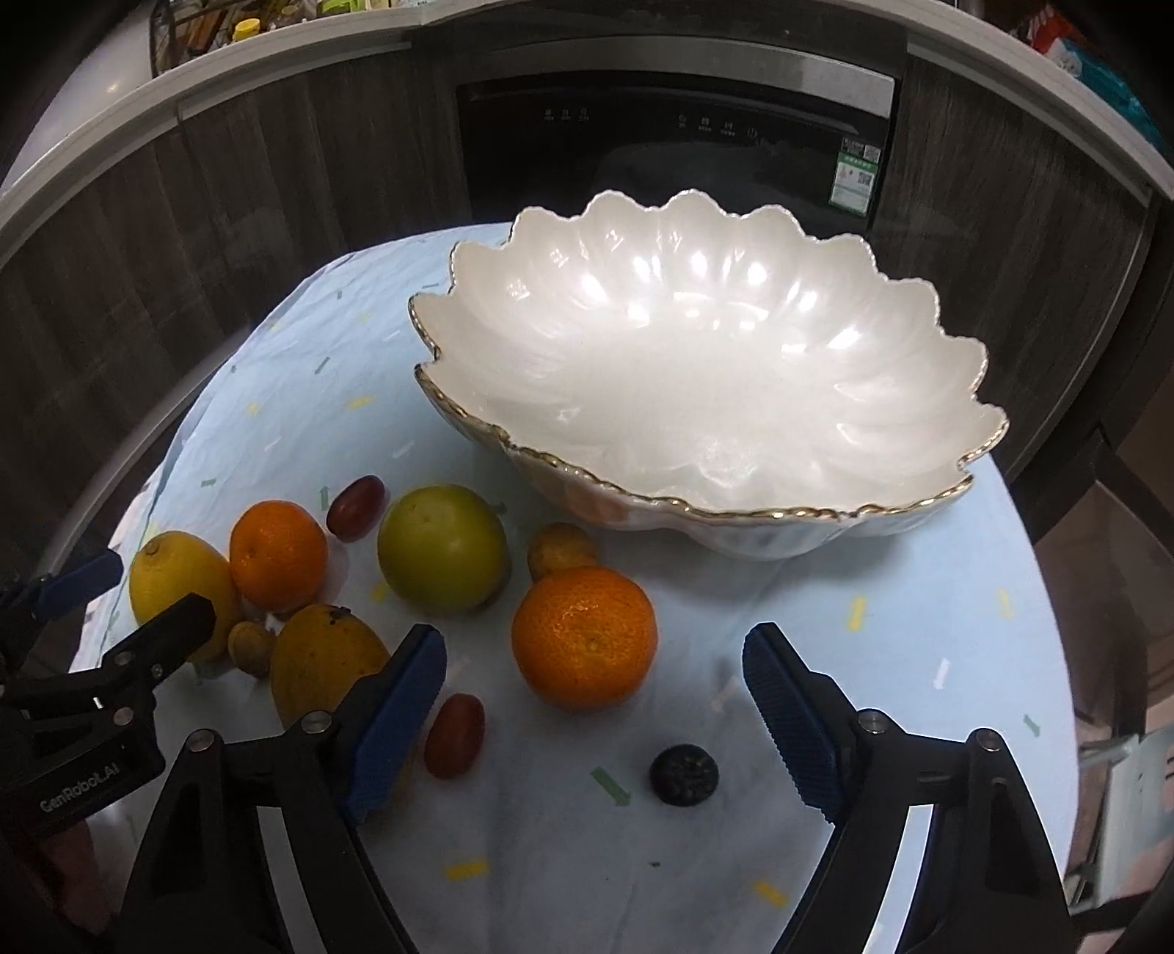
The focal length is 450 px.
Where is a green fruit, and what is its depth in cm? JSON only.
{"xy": [442, 541], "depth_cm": 13.9}
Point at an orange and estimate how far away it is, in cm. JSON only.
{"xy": [585, 624], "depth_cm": 12.3}
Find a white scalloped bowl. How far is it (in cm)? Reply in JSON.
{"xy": [687, 365], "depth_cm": 23.6}
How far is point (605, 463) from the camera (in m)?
0.193
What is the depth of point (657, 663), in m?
0.150
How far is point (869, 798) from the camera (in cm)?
4.9
